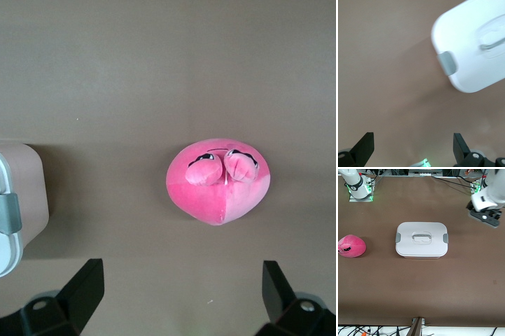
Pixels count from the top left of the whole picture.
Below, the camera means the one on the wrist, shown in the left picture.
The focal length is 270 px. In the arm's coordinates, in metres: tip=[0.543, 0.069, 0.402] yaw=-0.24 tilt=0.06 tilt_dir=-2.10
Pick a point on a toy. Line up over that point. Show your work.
Toy: at (218, 180)
Where the gripper would land: (197, 183)
Error right in the image ≈ 0.031 m
Error up in the image ≈ -0.004 m
Image right, in the arm's axes = (cos(yaw), sin(yaw)) = (cos(-0.24), sin(-0.24)) = (0.971, -0.238)
Image up, in the arm's axes = (-sin(yaw), cos(yaw)) = (0.238, 0.971)
Move = error right × image right + error up × image up = 0.031 × (0.971, -0.238) + (-0.004) × (0.238, 0.971) = (0.029, -0.011) m
New position = tip + move = (0.543, 0.069) + (0.029, -0.011) = (0.572, 0.058) m
Distance to move = √(0.029² + (-0.011)²) = 0.031 m
Lined up already (within 0.02 m)? 0.031 ≥ 0.02, so no
